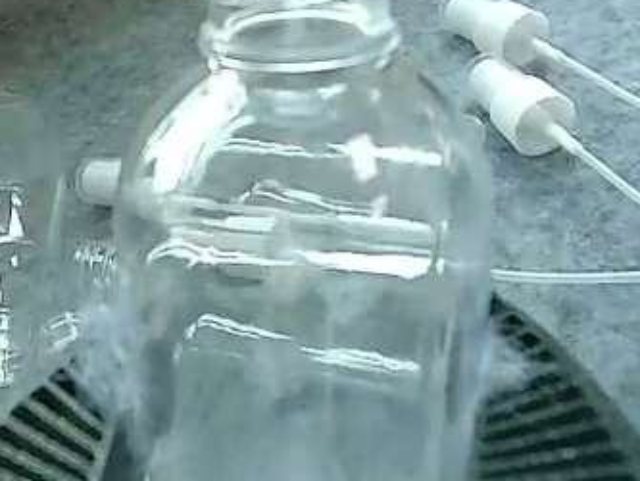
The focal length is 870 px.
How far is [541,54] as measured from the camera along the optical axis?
343mm

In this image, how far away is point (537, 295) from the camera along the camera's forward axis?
0.260 meters

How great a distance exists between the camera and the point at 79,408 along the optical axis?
0.351 feet

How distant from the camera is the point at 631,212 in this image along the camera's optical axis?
11.00 inches

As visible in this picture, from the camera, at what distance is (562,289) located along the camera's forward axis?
0.261 meters

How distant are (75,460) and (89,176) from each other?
0.213 meters

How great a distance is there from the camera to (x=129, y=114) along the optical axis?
1.133 feet

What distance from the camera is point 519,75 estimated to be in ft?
1.010

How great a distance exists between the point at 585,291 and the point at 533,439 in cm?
16.7

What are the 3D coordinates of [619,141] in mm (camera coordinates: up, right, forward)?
(33, 99, 302)

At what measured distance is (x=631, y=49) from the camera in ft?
1.108

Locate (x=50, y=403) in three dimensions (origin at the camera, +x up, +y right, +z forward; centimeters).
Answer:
(-2.0, -3.3, 10.6)

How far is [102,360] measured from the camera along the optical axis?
0.378 ft

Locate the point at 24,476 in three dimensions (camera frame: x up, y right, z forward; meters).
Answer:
(-0.026, -0.033, 0.095)
